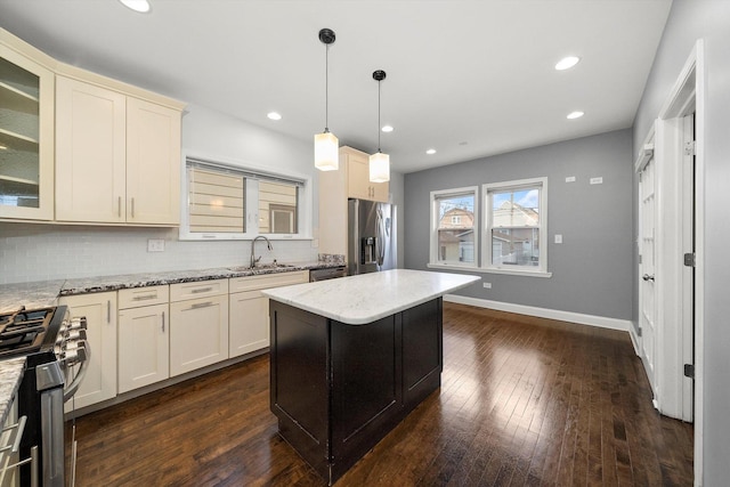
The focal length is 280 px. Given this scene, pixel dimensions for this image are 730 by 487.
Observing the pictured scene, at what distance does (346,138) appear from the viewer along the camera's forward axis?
391 cm

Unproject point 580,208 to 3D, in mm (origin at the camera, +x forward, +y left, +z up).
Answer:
(3906, -3046, 501)

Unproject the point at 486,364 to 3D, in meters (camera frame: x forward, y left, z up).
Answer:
(2.72, -1.20, -1.19)

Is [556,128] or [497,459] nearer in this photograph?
[497,459]

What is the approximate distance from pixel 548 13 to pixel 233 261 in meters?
3.49

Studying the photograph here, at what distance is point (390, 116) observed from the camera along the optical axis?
3.21 meters

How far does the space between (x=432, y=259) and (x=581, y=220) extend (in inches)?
95.6

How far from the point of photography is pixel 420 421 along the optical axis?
190 cm

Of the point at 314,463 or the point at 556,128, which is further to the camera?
the point at 556,128

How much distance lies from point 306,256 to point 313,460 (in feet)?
8.78

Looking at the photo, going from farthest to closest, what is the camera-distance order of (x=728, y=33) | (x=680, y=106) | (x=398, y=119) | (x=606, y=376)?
(x=398, y=119) > (x=606, y=376) > (x=680, y=106) > (x=728, y=33)

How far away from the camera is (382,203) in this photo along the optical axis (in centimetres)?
416

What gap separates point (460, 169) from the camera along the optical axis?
5.09m

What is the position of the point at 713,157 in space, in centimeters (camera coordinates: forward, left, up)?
(113, -142, 35)

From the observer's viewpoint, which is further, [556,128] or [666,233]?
[556,128]

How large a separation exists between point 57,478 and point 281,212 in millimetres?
3099

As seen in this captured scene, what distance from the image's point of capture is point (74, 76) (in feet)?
6.54

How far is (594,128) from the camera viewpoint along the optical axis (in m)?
3.53

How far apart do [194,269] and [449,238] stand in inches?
168

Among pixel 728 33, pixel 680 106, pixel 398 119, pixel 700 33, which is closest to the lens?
pixel 728 33

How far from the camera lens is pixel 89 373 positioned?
1912 mm

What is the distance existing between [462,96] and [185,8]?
7.65 feet

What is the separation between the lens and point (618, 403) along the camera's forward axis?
2.08 meters
